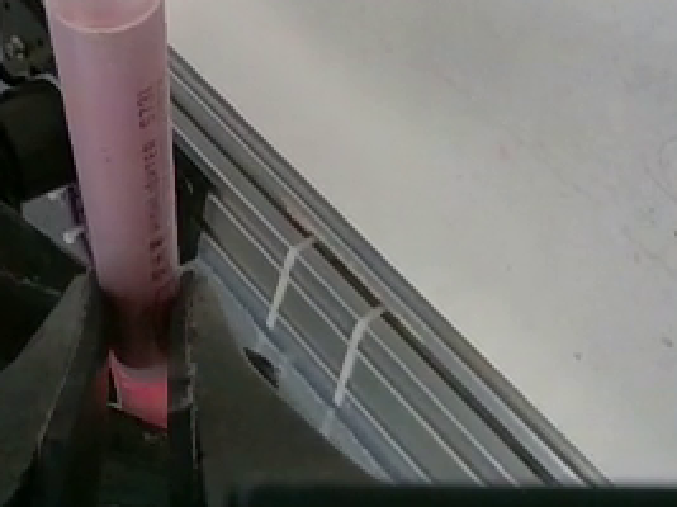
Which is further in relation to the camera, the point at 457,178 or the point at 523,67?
the point at 457,178

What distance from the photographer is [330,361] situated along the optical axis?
0.484 m

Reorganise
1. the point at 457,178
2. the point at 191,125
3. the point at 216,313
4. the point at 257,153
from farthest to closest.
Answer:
the point at 191,125, the point at 257,153, the point at 457,178, the point at 216,313

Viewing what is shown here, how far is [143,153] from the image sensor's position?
0.371 feet

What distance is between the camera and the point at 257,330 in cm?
52.0

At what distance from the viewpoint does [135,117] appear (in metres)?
0.108

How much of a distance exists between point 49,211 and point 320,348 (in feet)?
0.809

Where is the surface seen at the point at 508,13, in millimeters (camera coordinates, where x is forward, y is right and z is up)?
(312, 51, 74)

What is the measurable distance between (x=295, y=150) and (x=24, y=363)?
12.88 inches

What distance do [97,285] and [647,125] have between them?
20.3 cm

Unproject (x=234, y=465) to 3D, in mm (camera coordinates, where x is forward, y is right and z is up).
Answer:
(79, -8, -17)

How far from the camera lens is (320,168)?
0.417m

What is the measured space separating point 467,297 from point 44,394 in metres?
0.298

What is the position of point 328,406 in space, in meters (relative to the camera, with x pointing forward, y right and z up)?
(0.494, -0.006, -0.074)

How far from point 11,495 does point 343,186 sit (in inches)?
13.66

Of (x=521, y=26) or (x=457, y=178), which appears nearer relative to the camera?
(x=521, y=26)

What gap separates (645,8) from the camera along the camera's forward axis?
278 millimetres

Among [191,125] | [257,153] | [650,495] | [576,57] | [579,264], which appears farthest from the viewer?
[191,125]

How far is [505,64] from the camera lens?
1.054ft

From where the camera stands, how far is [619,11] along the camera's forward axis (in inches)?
11.18

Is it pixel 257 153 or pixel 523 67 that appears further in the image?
pixel 257 153

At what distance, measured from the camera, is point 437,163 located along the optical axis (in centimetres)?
36.5

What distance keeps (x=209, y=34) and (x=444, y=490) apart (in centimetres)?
41.8
